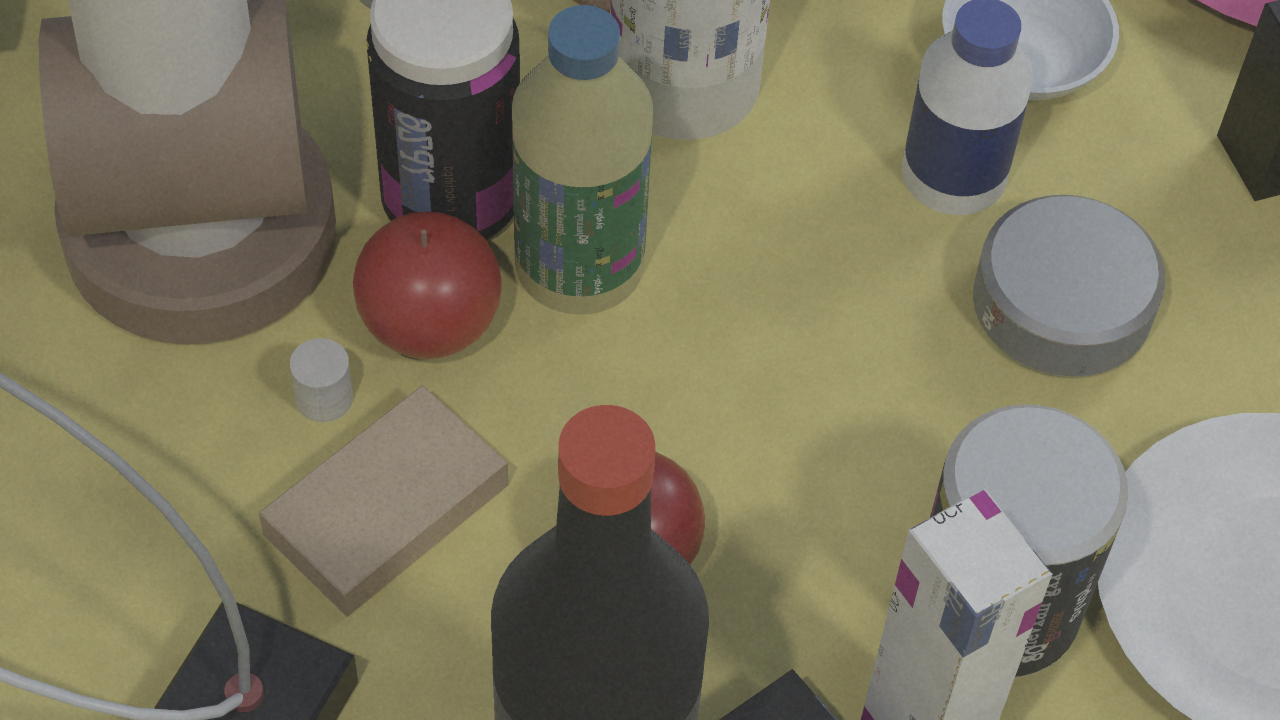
[request] Any idea how far the bottle seen at (600, 593) is from the point at (1264, 262), in cm?
[reply] approximately 50.2 centimetres
[request] What's the distance to the jar seen at (445, 107) from the camera position, in cm?
[reply] approximately 107.1 centimetres
[request] Give the depth of the bottle seen at (600, 593) relative to the camera. Use cm.
[reply] approximately 80.3 centimetres
[request] How much distance lies between the point at (594, 75) and the jar seen at (445, 107), point to point, in cm?
[reply] approximately 8.0 centimetres
[request] Can you measure the point at (489, 679) to the point at (1023, 384), in cm?
[reply] approximately 28.6 centimetres
[request] What's the depth of the point at (1264, 262) in this frame, in cm?
[reply] approximately 117.6 centimetres
[request] At what distance from the camera does the point at (98, 332) appear, in cm?
[reply] approximately 113.3 centimetres
[request] What distance is the point at (1023, 384) from the camera at, in cm?
[reply] approximately 113.4 centimetres
